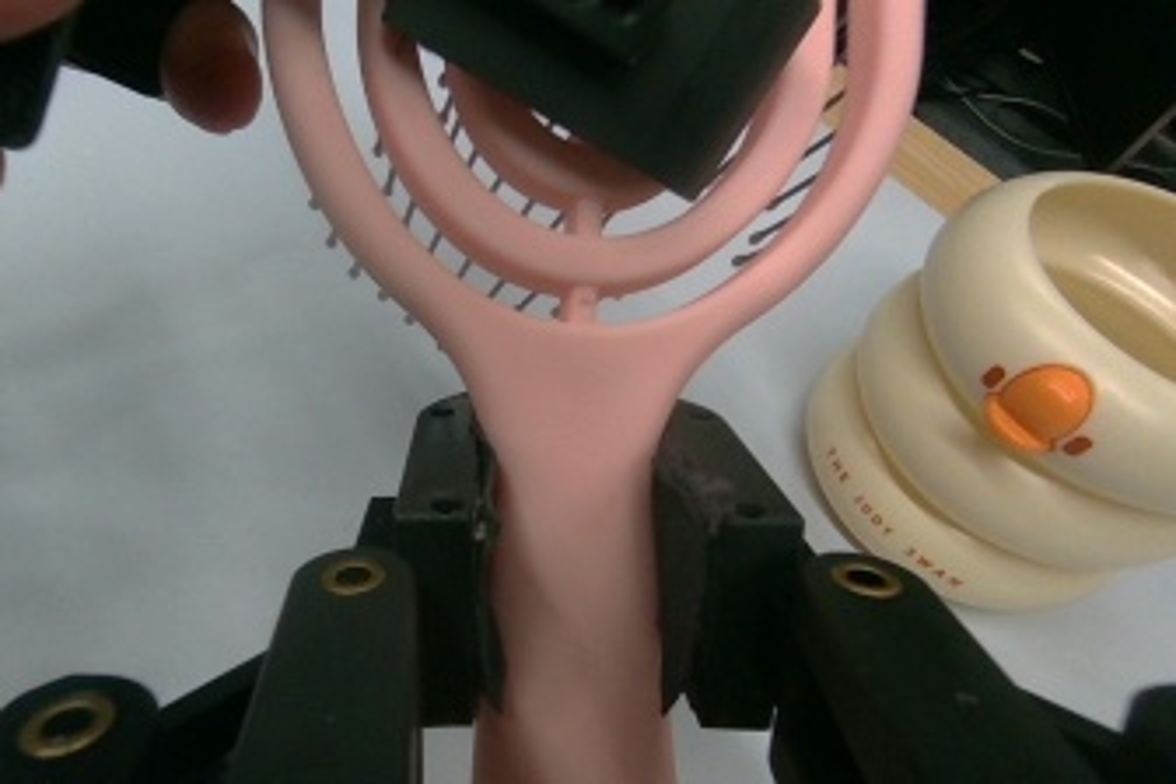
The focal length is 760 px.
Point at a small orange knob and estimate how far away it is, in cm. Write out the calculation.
Position in the image: (1037, 407)
Endpoints: (1016, 374), (1062, 436)
Apparent span = sqrt((1062 - 1016)**2 + (436 - 374)**2) = 77 px
Real span ~ 1.7 cm
Depth = focal length * real span / apparent span = 760 * 1.7 / 77 = 16.8 cm
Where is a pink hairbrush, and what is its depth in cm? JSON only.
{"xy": [575, 376], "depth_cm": 7.6}
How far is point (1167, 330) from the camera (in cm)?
21.7
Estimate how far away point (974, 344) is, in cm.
18.4
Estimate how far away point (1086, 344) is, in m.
0.169
